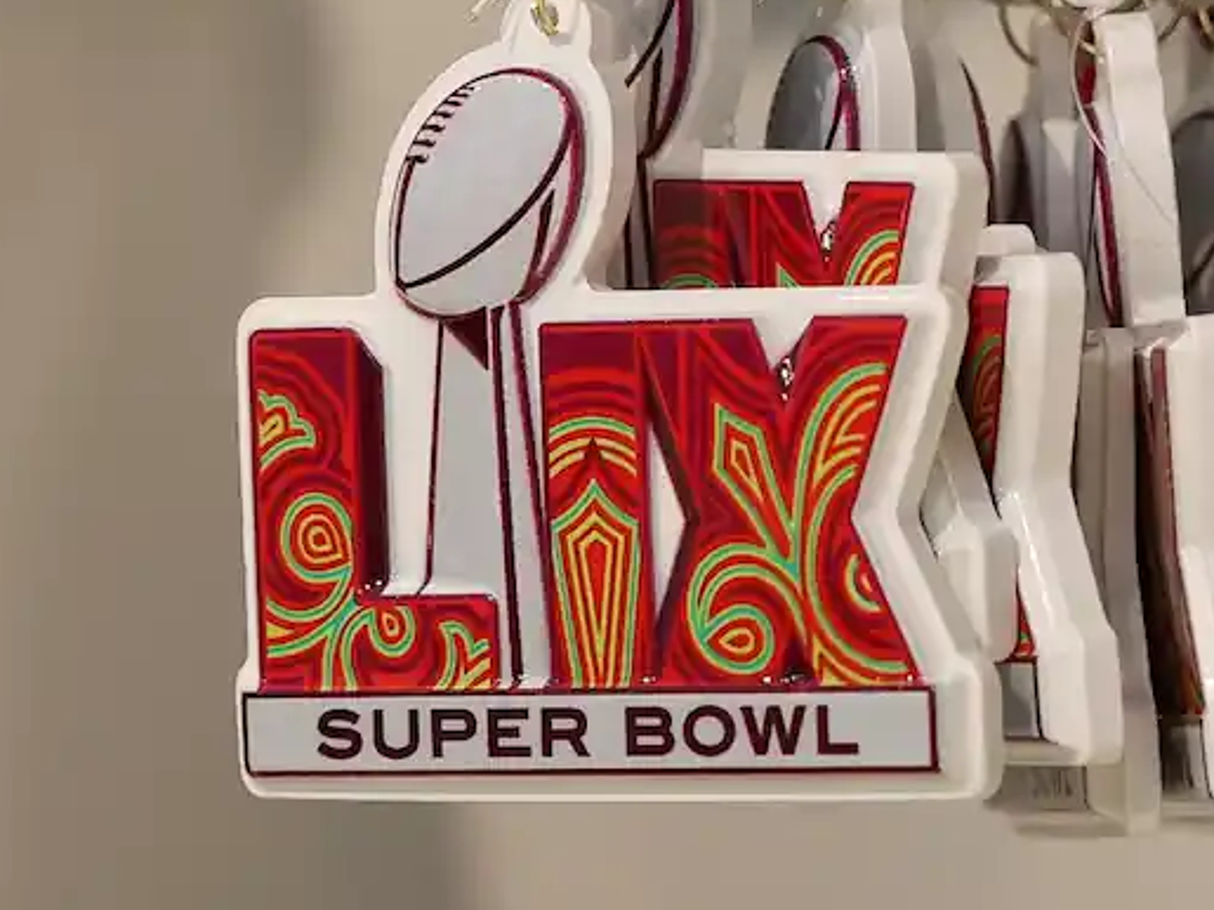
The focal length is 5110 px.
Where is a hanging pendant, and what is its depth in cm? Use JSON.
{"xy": [588, 493], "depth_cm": 45.9}
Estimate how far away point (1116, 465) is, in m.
0.48
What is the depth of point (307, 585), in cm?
46.7
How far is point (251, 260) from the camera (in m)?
0.58
